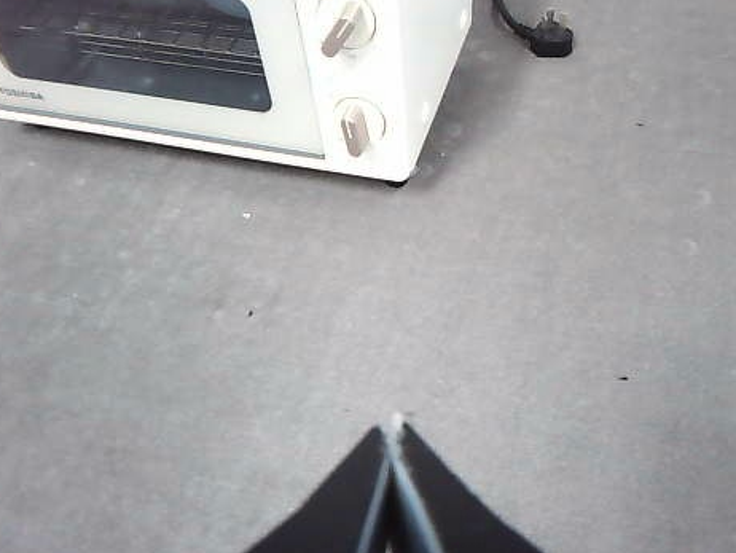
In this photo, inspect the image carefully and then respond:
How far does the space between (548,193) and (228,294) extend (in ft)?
0.817

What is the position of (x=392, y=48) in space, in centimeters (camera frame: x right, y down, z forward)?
(1.5, -13.8, 44.0)

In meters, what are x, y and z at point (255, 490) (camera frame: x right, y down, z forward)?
(-0.065, 0.123, 0.413)

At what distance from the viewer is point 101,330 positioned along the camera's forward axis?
1.629 ft

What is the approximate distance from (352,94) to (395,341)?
0.164 meters

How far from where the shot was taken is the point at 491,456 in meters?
0.413

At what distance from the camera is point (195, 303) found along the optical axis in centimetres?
50.5

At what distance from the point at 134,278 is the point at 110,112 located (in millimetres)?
141

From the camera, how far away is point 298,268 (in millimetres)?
516

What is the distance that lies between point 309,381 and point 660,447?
21.4 cm

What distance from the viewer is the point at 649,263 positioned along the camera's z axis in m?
0.491

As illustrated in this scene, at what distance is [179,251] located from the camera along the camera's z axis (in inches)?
21.15

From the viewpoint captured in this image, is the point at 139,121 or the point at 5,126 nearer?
the point at 139,121

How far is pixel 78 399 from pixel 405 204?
0.264 m

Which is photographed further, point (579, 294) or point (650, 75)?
point (650, 75)

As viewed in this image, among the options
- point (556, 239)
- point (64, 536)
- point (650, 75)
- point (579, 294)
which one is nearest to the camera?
point (64, 536)

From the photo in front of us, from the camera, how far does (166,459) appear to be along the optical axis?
431mm

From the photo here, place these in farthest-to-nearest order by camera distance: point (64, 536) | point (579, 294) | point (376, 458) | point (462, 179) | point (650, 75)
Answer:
1. point (650, 75)
2. point (462, 179)
3. point (579, 294)
4. point (64, 536)
5. point (376, 458)

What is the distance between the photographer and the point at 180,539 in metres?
0.399

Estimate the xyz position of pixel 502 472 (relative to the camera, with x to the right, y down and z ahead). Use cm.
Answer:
(7.7, 11.3, 40.7)

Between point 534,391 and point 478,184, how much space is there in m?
0.186

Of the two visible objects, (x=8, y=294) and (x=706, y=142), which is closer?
(x=8, y=294)

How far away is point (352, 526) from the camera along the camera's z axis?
0.294ft
